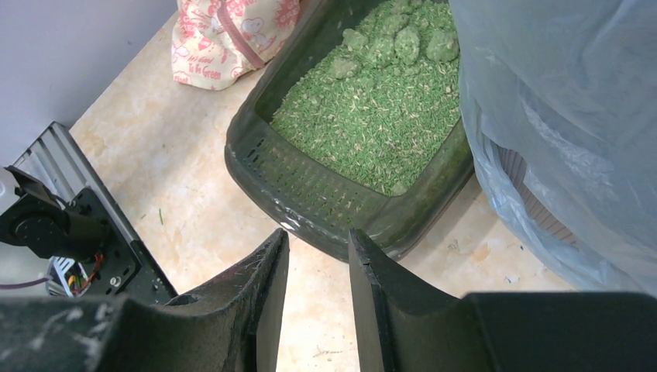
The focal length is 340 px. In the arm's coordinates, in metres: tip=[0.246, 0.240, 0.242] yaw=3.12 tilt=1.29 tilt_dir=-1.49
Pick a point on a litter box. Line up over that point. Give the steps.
Litter box: at (315, 201)
Spot straight below the gripper: (390, 289)
Error right in the image ≈ -0.058 m
Error up in the image ≈ 0.077 m
Image right, in the arm's axes = (cos(yaw), sin(yaw)) = (cos(3.12), sin(3.12)) = (-1.000, 0.022)
Image up, in the arm's axes = (-sin(yaw), cos(yaw)) = (-0.022, -1.000)
Move = error right * image right + error up * image up = -0.058 * (-1.000, 0.022) + 0.077 * (-0.022, -1.000) = (0.056, -0.078) m
Goal = tip + move = (0.246, 0.240) + (0.056, -0.078) = (0.302, 0.162) m
Length of the move = sqrt(0.056^2 + (-0.078)^2) = 0.096 m
Lined up already (within 0.02 m)? 0.096 >= 0.02, so no
